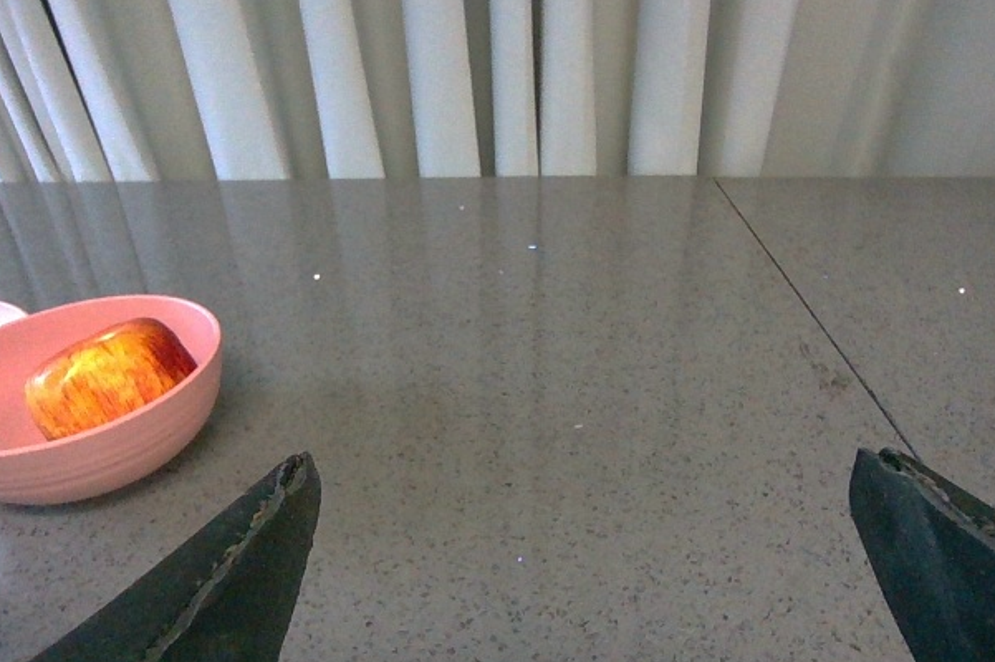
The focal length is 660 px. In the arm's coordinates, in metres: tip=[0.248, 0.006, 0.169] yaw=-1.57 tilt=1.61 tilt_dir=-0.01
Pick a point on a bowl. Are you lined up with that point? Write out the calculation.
Bowl: at (116, 444)
Spot straight below the gripper: below the image
Gap right in the image: about -0.171 m
Gap up in the image: about 0.133 m
Image right, in the arm's axes = (cos(yaw), sin(yaw)) = (cos(-1.57), sin(-1.57)) = (0.001, -1.000)
Image up, in the arm's axes = (-sin(yaw), cos(yaw)) = (1.000, 0.001)
Move = gap right * image right + gap up * image up = -0.171 * (0.001, -1.000) + 0.133 * (1.000, 0.001) = (0.133, 0.171) m
Goal = tip + move = (0.248, 0.006) + (0.133, 0.171) = (0.381, 0.177) m
Distance to move = sqrt(0.133^2 + 0.171^2) = 0.217 m
Lined up (within 0.02 m)? 0.217 >= 0.02, so no
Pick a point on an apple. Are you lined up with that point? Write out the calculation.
Apple: at (108, 376)
Spot straight below the gripper: below the image
Gap right in the image: about -0.193 m
Gap up in the image: about 0.171 m
Image right, in the arm's axes = (cos(yaw), sin(yaw)) = (cos(-1.57), sin(-1.57)) = (0.001, -1.000)
Image up, in the arm's axes = (-sin(yaw), cos(yaw)) = (1.000, 0.001)
Move = gap right * image right + gap up * image up = -0.193 * (0.001, -1.000) + 0.171 * (1.000, 0.001) = (0.171, 0.193) m
Goal = tip + move = (0.248, 0.006) + (0.171, 0.193) = (0.419, 0.199) m
Distance to move = sqrt(0.171^2 + 0.193^2) = 0.258 m
Lined up (within 0.02 m)? 0.258 >= 0.02, so no
